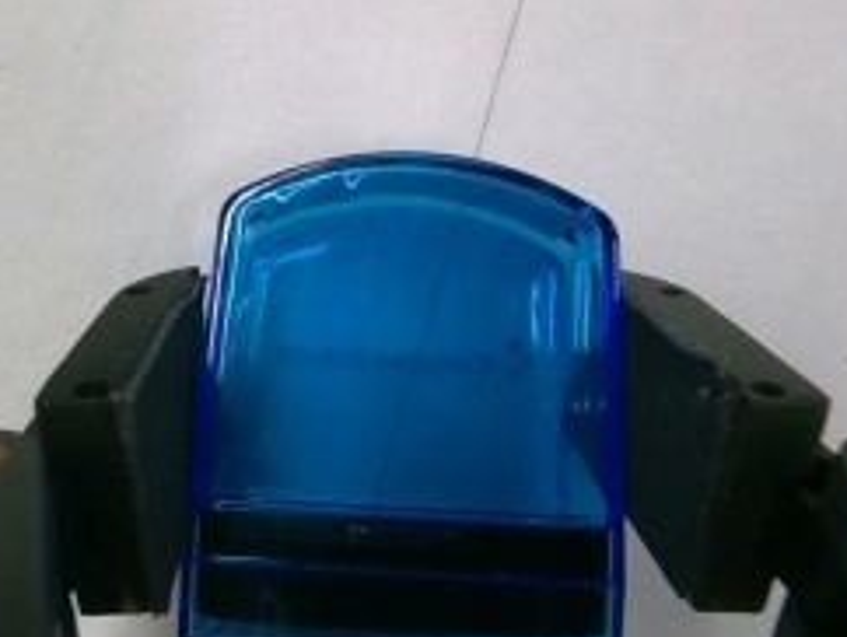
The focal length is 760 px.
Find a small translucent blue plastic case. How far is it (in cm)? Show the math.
Location: (411, 460)
Edges: (201, 398), (621, 417)
Apparent size = sqrt((621 - 201)^2 + (417 - 398)^2) = 420 px
Actual size ≈ 4.8 cm
Distance from the camera = focal length * actual size / apparent size = 760 * 4.8 / 420 = 8.7 cm
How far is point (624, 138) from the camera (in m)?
0.110
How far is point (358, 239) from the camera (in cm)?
8.7
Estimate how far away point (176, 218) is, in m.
0.109
